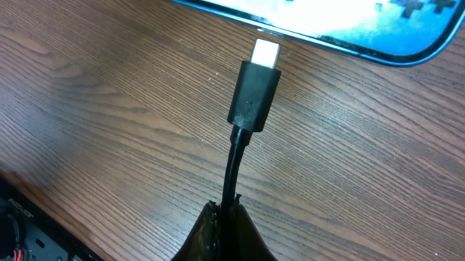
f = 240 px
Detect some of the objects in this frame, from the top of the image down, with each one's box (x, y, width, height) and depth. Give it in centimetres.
1. blue smartphone: [173, 0, 292, 66]; 5.0 cm
2. black electronic device: [0, 176, 102, 85]; 31.0 cm

